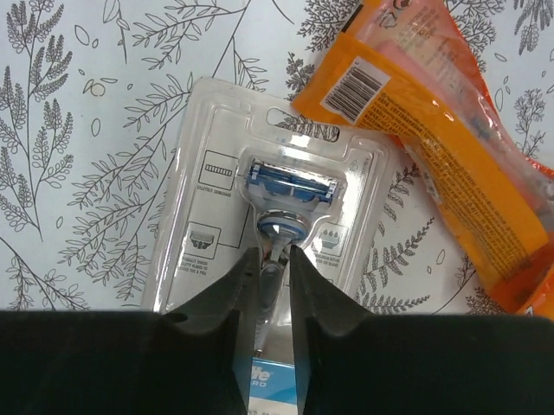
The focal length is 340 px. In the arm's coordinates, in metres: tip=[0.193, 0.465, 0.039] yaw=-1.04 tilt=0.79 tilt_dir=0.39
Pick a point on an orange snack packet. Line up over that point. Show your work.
Orange snack packet: at (399, 75)
Where the gripper would land: (272, 251)
Error right in the image ≈ 0.048 m
Error up in the image ≈ 0.074 m
Image right, in the arm's axes = (cos(yaw), sin(yaw)) = (cos(-1.04), sin(-1.04)) = (0.506, -0.862)
Image up, in the arm's axes = (-sin(yaw), cos(yaw)) = (0.862, 0.506)
Move = error right × image right + error up × image up = 0.048 × (0.506, -0.862) + 0.074 × (0.862, 0.506) = (0.088, -0.004) m
Goal = tip + move = (0.193, 0.465) + (0.088, -0.004) = (0.281, 0.461) m
Length of the move = √(0.088² + (-0.004)²) = 0.088 m
Lined up already (within 0.02 m)? 0.088 ≥ 0.02, so no
